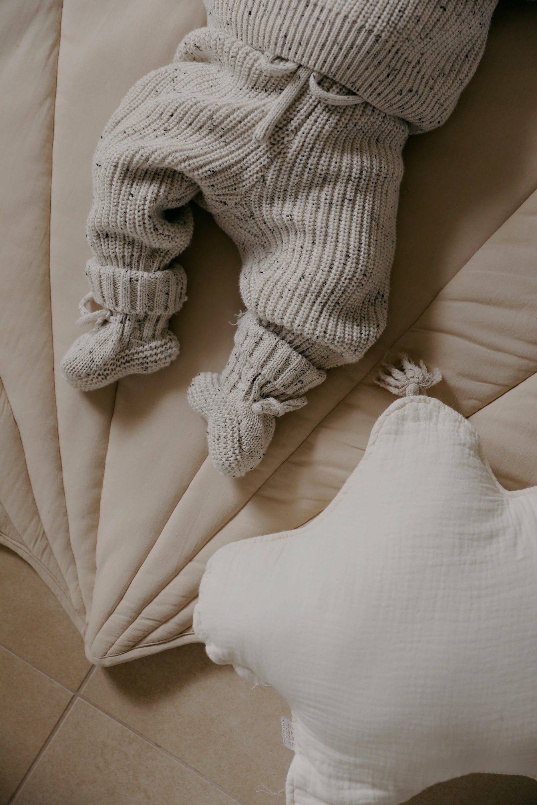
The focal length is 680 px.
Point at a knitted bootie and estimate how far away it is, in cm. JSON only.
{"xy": [249, 395], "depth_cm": 51.9}
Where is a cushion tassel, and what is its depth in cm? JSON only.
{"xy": [407, 377], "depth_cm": 52.9}
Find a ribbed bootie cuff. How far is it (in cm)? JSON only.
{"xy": [138, 289], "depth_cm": 52.0}
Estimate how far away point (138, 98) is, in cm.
50.9
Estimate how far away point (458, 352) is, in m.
0.543
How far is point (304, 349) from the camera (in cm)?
51.9
